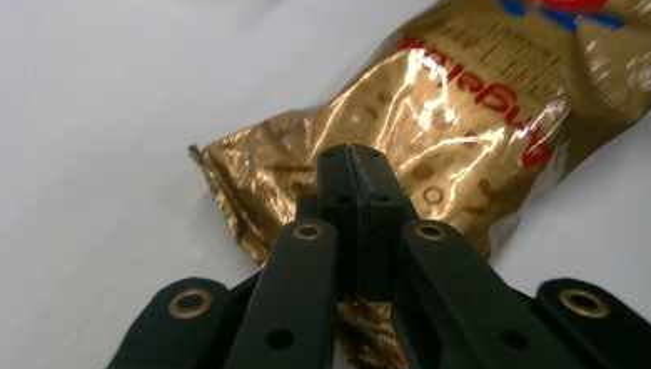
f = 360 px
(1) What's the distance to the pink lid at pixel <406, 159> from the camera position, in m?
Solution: I can't see the pink lid here.
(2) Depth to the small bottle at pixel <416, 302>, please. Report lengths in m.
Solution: This image doesn't seem to have a small bottle in it.
